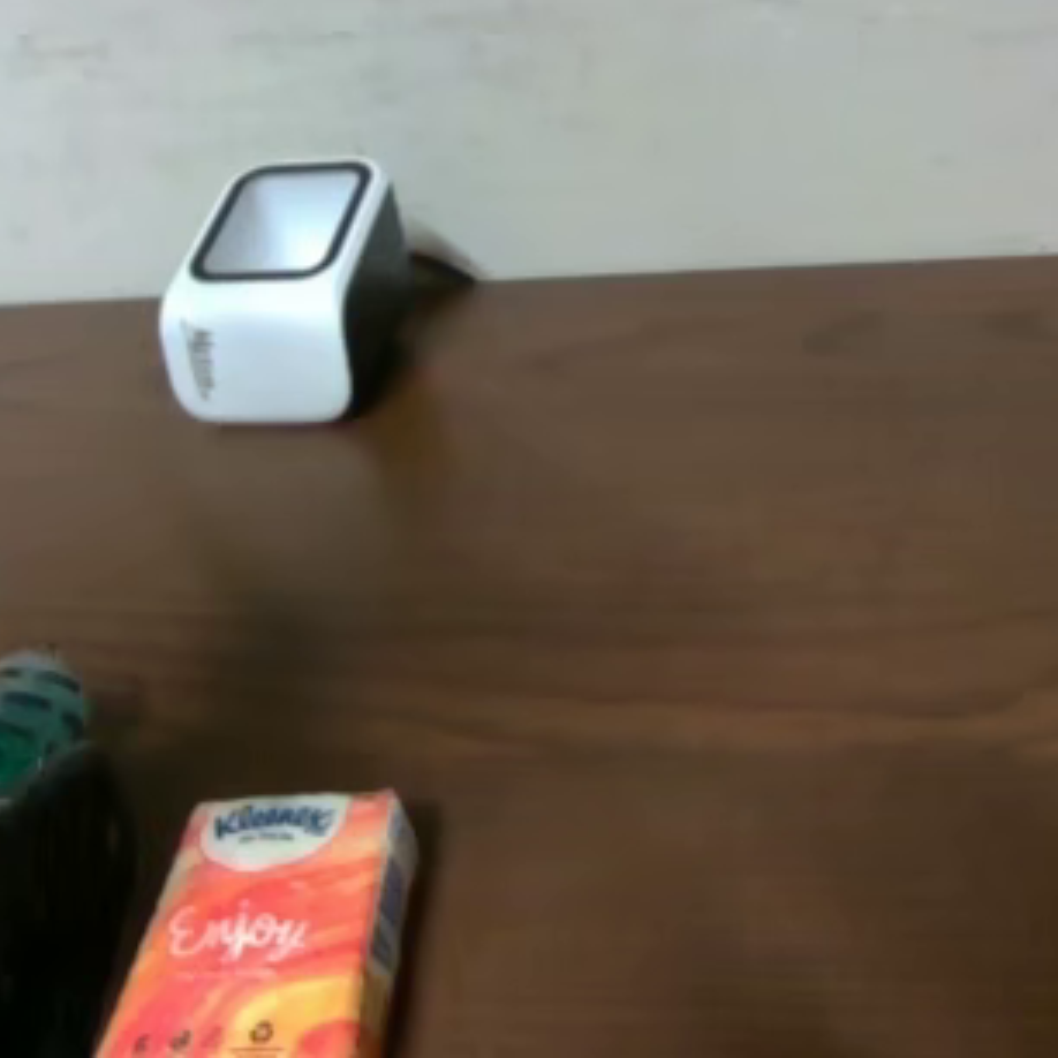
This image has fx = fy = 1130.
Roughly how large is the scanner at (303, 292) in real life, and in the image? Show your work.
Actual size ~ 11.5 cm
Opposite edges: (167, 292), (409, 292)
Apparent size = 409 - 167 = 242 px
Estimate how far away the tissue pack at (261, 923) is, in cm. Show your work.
Actual size ~ 5.5 cm
Opposite edges: (150, 923), (402, 923)
Apparent size = 402 - 150 = 252 px
Depth = focal length * actual size / apparent size = 1130 * 5.5 / 252 = 24.7 cm
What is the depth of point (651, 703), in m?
0.335
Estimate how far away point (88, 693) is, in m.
0.360
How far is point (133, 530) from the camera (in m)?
0.440
